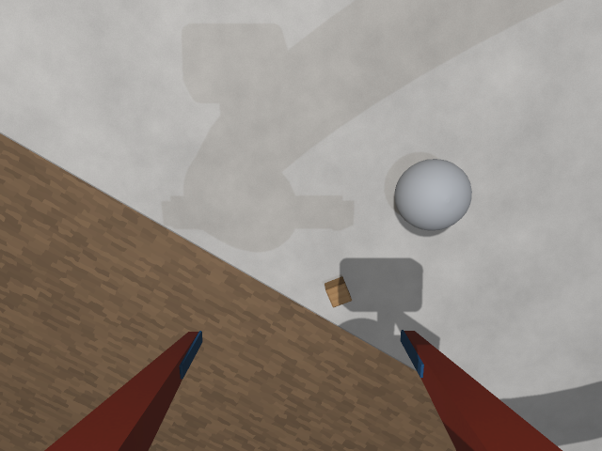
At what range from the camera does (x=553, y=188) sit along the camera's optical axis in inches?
10.89

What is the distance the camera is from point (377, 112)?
26.3cm

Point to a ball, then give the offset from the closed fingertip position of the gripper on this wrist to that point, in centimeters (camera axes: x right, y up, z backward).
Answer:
[433, 194], offset (9.4, 7.3, -7.8)

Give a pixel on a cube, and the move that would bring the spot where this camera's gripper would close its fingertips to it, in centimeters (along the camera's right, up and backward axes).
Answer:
(338, 291), offset (3.3, -0.8, -13.4)

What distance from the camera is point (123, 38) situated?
25.1 centimetres

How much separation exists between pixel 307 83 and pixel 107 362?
3.779 ft

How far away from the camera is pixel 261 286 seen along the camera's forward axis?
3.171 feet

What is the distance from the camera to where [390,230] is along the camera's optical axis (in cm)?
28.6

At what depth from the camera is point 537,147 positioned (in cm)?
26.9

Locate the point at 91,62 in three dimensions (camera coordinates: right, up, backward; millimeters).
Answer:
(-170, 133, -255)

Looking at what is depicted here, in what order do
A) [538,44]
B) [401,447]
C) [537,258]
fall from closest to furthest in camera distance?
[538,44] < [537,258] < [401,447]

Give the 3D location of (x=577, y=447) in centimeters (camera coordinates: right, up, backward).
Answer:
(30.0, -24.2, -34.0)

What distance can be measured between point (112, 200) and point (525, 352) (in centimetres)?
99.4

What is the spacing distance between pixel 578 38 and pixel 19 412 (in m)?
1.651

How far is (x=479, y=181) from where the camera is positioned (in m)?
0.275

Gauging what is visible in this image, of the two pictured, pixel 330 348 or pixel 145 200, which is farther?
pixel 330 348

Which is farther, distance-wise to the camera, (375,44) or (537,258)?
(537,258)

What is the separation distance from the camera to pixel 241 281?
963 mm

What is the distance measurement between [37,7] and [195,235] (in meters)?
0.216
